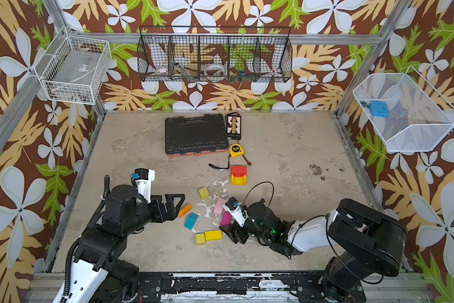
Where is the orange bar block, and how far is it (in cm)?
(187, 209), 89.5 cm
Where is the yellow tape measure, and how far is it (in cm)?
(236, 150), 104.9 cm
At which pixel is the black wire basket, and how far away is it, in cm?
(170, 54), 98.8 cm
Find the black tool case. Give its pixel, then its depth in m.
(206, 134), 1.088 m
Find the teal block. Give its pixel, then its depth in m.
(191, 218), 0.878 m
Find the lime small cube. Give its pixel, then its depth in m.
(200, 238), 0.835 m
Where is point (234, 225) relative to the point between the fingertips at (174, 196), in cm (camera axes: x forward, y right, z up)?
4.8, 18.4, -10.5
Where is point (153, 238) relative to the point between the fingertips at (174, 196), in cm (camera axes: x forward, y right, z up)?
11.3, -8.4, -17.3
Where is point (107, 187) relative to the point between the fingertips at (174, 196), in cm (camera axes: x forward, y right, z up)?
-19.5, -12.0, 6.6
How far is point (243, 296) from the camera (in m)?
0.747
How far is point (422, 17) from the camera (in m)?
0.789
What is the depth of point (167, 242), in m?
0.852
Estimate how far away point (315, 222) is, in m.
0.571
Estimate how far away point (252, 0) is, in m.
0.856
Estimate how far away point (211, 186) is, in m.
0.976
